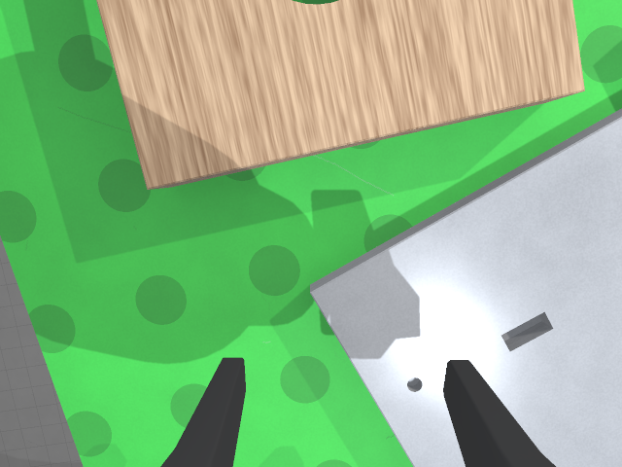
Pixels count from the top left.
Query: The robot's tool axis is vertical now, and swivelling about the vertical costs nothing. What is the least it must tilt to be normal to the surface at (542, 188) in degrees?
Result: Approx. 0°
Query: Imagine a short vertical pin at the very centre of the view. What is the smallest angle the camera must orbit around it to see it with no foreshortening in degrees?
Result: Approx. 82°
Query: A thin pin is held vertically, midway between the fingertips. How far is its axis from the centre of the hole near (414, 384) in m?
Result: Approx. 0.032 metres
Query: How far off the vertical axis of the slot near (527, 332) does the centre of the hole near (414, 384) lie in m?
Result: Approx. 0.045 metres
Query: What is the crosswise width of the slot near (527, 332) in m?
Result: Approx. 0.007 metres
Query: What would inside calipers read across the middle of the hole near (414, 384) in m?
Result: Approx. 0.005 metres
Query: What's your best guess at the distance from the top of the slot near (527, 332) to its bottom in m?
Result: Approx. 0.008 metres
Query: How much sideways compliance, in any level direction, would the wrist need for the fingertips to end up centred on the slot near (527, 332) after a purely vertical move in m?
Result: Approx. 0.067 metres
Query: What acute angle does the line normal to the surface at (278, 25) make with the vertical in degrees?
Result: Approx. 0°
